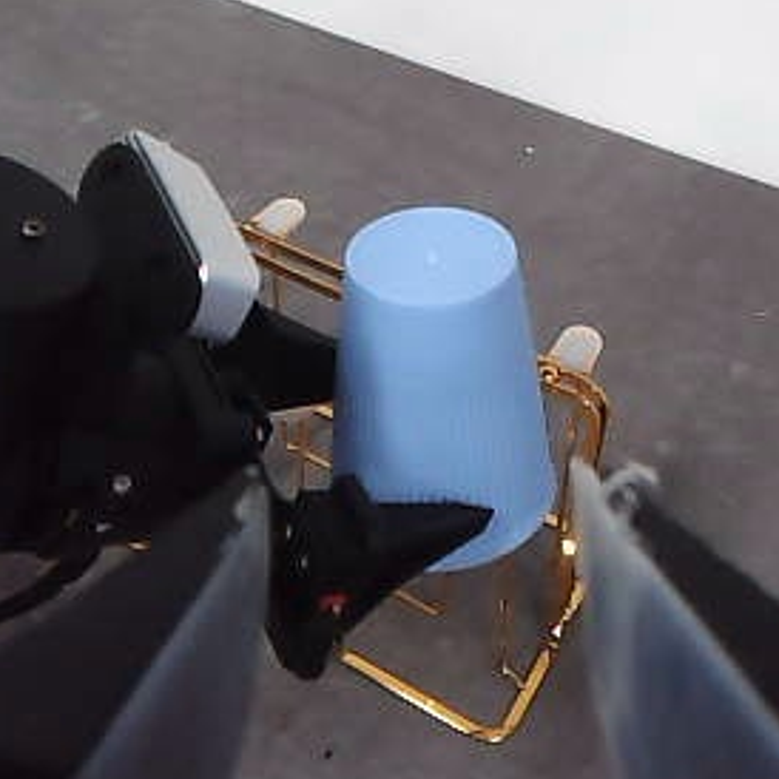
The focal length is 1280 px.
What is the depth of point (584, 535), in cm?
13.0
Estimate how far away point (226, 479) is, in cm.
34.5
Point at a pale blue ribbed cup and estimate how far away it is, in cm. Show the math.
Location: (439, 399)
Endpoints: (407, 212), (457, 567)
Apparent size = sqrt((457 - 407)^2 + (567 - 212)^2) = 359 px
Real size: about 10.2 cm
Distance = focal length * real size / apparent size = 1280 * 10.2 / 359 = 36.4 cm
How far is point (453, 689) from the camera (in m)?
0.59
